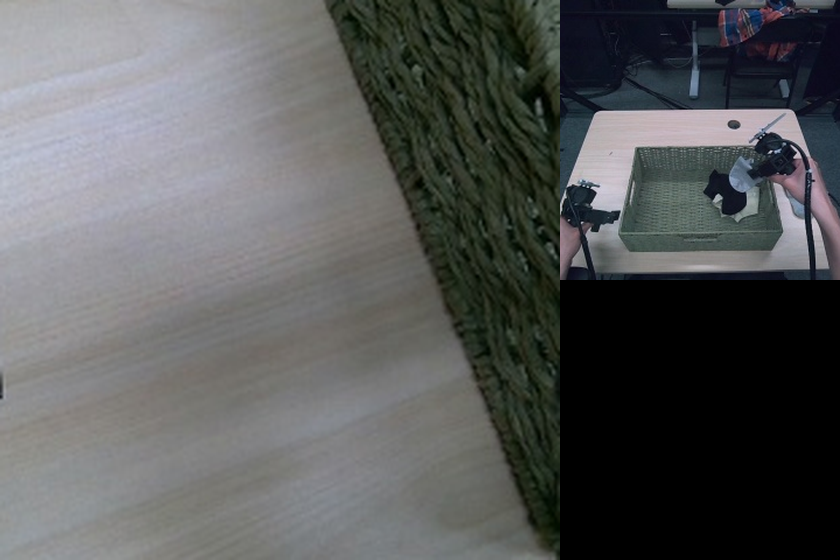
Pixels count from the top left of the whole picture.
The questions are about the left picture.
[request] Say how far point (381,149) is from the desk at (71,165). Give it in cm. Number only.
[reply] 10.1
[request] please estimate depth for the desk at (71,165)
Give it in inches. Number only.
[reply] 7.1
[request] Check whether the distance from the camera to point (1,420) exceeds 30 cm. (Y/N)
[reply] N
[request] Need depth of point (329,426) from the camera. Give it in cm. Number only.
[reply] 18.0
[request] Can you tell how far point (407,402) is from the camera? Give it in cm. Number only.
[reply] 18.6
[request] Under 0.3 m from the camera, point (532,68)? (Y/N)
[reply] Y
